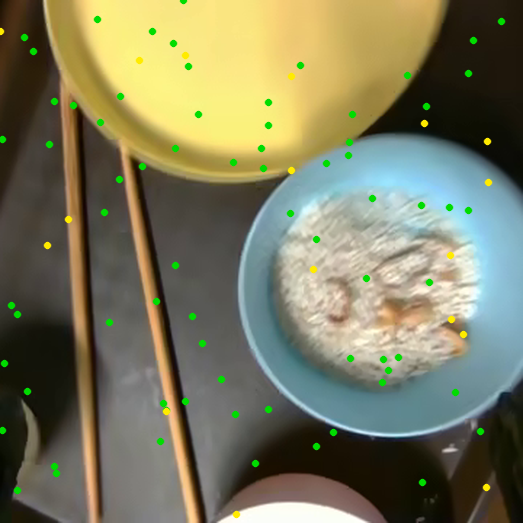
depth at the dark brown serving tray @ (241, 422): 25cm
